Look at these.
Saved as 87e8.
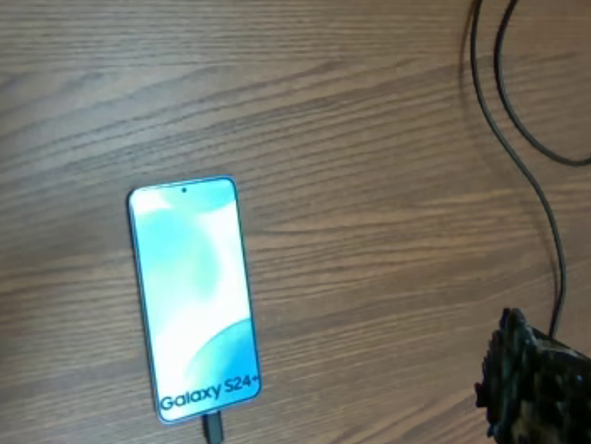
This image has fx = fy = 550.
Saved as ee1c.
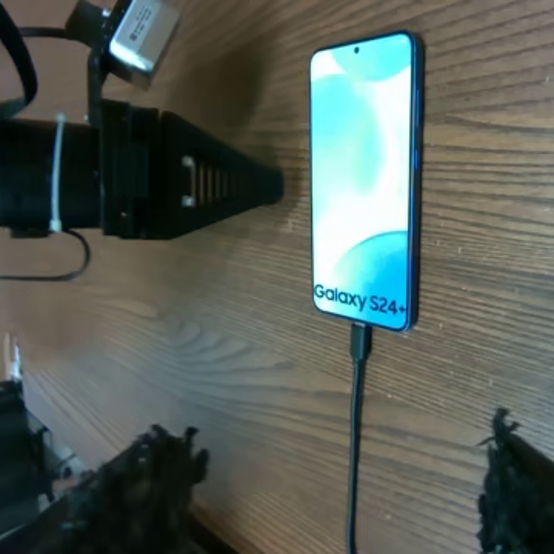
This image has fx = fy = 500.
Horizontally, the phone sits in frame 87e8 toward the left.
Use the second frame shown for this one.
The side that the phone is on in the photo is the right.
